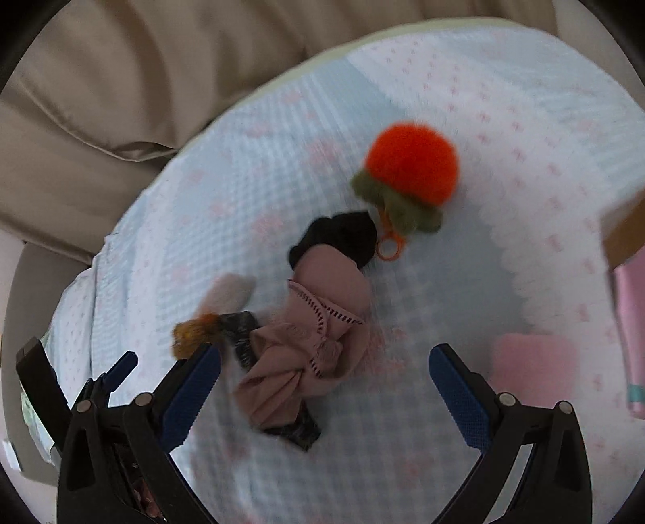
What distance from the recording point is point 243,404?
14.5cm

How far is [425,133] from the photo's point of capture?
0.146 metres

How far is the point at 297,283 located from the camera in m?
0.176

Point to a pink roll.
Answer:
(532, 370)

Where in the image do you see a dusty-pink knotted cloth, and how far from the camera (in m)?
(318, 334), 0.156 m

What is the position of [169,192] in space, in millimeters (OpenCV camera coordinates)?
(-320, -173, 425)

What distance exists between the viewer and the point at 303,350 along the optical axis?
15.3 centimetres

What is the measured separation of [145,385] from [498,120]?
578 millimetres

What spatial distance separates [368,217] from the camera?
0.635ft

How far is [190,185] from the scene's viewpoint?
38.3 centimetres

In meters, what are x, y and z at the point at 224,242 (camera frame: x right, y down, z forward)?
(-0.118, -0.039, 0.280)

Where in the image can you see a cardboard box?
[625,229]

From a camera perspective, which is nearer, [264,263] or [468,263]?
[468,263]

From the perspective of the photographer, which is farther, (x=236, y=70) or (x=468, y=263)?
(x=236, y=70)

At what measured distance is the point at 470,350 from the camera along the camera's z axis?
0.141 m

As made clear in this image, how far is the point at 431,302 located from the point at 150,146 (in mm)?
709

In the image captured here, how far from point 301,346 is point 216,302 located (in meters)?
0.139

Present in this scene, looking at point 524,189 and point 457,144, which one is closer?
point 524,189

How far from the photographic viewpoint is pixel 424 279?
171 mm

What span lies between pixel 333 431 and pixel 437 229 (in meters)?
0.175
